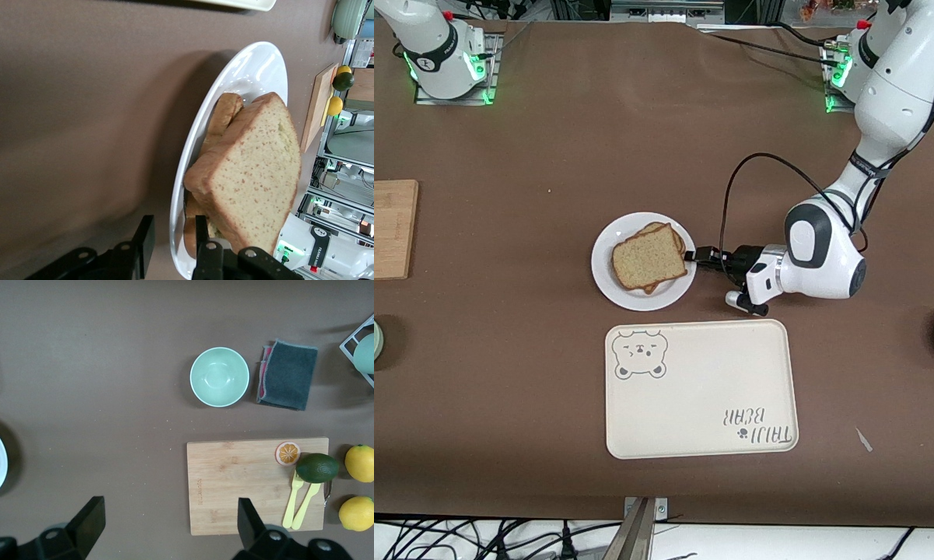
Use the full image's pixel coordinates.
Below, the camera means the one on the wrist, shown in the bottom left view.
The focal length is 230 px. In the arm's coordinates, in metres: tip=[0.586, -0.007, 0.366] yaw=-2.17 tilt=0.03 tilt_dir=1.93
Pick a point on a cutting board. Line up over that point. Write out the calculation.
Cutting board: pixel (245, 483)
Spot straight below the gripper: (184, 425)
Gap right in the picture ≈ 0.143 m
Gap up in the picture ≈ -0.141 m
Picture right, in the arm's axes = (cos(yaw), sin(yaw)) = (cos(-2.17), sin(-2.17)) = (-0.564, -0.826)
Picture up, in the arm's axes = (-sin(yaw), cos(yaw)) = (0.826, -0.564)
Move = gap right × picture right + gap up × picture up = 0.143 × (-0.564, -0.826) + (-0.141) × (0.826, -0.564) = (-0.197, -0.039) m
Goal = tip + move = (0.586, -0.007) + (-0.197, -0.039) = (0.389, -0.046) m
Length of the move = √((-0.197)² + (-0.039)²) = 0.201 m
Lined up already (within 0.02 m)? 0.201 ≥ 0.02, so no
